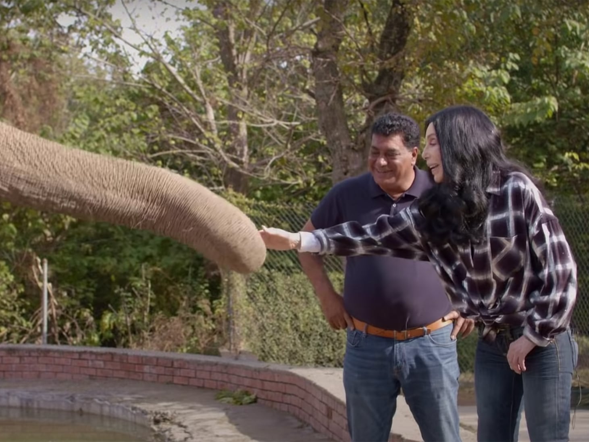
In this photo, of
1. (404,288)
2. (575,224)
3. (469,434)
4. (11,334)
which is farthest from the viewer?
(11,334)

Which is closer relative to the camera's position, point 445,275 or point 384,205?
point 445,275

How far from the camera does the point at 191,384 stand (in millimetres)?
10808

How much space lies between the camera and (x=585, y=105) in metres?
14.6

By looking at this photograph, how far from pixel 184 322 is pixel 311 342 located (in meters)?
2.30

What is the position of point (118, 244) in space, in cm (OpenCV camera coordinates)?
(-244, 33, 1502)

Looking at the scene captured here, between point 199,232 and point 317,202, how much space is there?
40.0ft

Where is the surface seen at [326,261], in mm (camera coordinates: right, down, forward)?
(336, 432, 11466)

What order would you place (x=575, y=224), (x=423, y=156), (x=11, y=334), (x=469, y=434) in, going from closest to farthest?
(x=423, y=156), (x=469, y=434), (x=575, y=224), (x=11, y=334)

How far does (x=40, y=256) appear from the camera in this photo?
15.1m

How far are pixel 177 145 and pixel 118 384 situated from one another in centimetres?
642

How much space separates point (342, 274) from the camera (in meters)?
11.3

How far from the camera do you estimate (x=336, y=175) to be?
11.6m

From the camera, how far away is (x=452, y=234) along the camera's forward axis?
3.81 meters

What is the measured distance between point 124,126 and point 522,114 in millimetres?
6368

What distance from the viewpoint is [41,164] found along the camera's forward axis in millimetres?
2898

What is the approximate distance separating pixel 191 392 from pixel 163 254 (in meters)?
4.42

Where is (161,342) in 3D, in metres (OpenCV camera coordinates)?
(-1.59, 1.46, 13.00)

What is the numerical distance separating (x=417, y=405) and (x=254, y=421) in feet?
14.0

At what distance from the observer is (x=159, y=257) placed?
48.0 ft

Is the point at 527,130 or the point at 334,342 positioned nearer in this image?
the point at 334,342

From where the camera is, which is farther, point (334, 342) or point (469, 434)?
point (334, 342)

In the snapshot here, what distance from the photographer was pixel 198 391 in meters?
10.5
